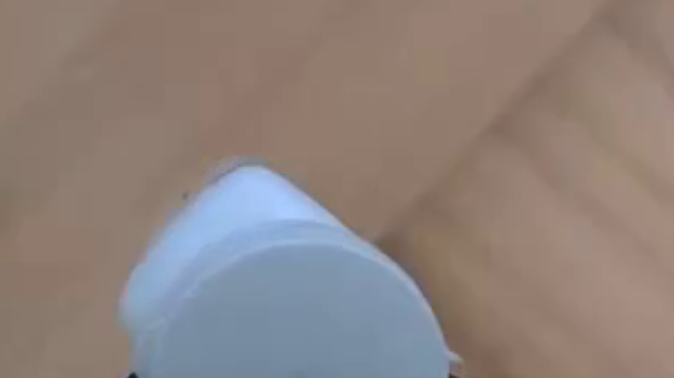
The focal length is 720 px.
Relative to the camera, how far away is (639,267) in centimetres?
29.9

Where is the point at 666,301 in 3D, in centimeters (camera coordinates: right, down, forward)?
(12.6, 4.4, 29.8)

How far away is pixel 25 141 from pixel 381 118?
0.127 m

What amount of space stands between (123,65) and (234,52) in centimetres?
4.0

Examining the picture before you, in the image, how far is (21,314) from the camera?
0.251 metres

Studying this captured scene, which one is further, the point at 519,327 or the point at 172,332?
the point at 519,327

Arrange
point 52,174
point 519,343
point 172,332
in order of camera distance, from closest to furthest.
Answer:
point 172,332 < point 52,174 < point 519,343

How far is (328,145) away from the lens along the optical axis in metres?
0.255

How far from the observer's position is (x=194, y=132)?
0.835 feet

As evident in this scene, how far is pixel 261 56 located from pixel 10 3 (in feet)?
0.308

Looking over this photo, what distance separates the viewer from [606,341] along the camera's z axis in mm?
297

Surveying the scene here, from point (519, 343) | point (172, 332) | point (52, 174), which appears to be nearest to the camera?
point (172, 332)

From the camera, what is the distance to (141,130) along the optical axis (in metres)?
0.255

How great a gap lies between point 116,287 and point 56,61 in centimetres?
8.4

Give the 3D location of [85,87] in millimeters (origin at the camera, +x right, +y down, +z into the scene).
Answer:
(-90, -36, 255)

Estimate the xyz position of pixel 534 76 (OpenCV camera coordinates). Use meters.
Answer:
(0.064, -0.036, 0.256)

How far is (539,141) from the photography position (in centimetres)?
30.0

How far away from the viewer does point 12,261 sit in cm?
25.2

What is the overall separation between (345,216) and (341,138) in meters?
0.027

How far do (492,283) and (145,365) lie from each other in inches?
8.80

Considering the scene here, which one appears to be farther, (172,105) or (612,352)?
(612,352)

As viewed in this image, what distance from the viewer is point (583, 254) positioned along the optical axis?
298 millimetres
